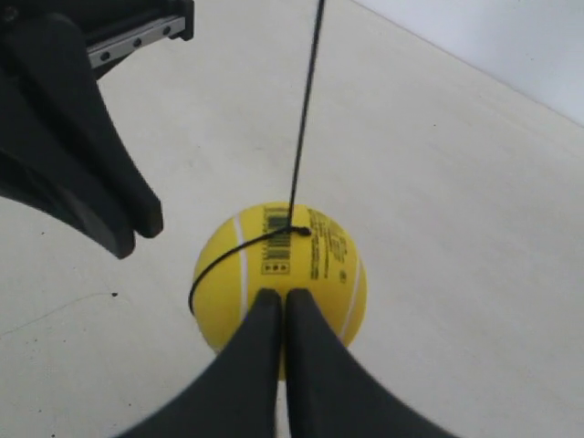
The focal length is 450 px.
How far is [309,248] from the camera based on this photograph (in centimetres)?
11.8

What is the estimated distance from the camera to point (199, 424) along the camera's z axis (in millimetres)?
61

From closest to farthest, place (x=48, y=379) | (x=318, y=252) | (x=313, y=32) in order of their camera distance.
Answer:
(x=318, y=252)
(x=48, y=379)
(x=313, y=32)

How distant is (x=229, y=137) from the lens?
0.427 meters

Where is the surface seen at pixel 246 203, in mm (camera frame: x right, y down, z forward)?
(-36, 3, 368)

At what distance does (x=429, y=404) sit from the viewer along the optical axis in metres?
0.266

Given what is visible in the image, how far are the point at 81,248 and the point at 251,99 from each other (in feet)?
0.771

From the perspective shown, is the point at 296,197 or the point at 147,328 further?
the point at 296,197

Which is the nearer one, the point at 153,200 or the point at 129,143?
the point at 153,200

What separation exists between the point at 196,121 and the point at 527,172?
319 millimetres

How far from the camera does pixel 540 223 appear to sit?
0.380m

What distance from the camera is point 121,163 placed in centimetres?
13.1

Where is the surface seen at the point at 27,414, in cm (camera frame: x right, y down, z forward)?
(-14.2, 11.6, 24.4)

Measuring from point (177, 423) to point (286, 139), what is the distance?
0.382 meters

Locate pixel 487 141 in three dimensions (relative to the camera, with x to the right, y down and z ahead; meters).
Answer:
(0.198, -0.058, 0.456)

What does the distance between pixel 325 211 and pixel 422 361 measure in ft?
0.447

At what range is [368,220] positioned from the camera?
36.5 cm

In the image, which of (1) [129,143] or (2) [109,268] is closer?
(2) [109,268]

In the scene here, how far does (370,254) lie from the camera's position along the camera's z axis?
341 mm

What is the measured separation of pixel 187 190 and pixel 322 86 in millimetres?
217

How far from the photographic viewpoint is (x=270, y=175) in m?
0.394

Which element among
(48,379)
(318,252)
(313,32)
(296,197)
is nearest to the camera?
(318,252)

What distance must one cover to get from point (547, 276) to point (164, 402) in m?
0.282
